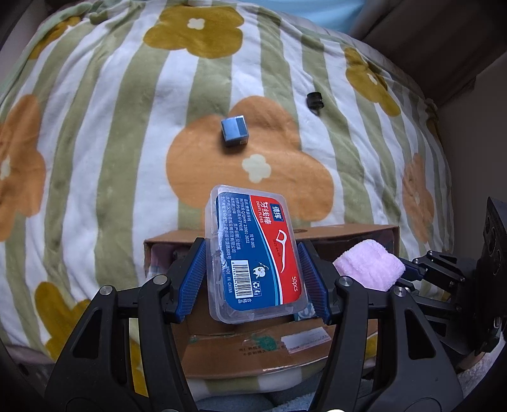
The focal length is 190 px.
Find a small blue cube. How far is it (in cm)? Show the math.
Position in the image: (234, 131)
Endpoints: (221, 134), (247, 129)
Size in the image = √((247 - 221)² + (134 - 129)²) = 26 px
True size ≈ 4.4 cm
Depth = focal length × true size / size in the image = 190 × 4.4 / 26 = 32.2 cm
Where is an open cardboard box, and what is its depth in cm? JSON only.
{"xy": [241, 349], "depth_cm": 21.1}
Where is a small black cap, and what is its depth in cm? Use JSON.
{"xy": [314, 100], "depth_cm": 39.0}
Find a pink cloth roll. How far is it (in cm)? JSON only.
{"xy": [369, 268], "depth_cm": 13.9}
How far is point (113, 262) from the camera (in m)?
0.23
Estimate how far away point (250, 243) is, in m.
0.10
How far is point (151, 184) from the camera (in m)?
0.27
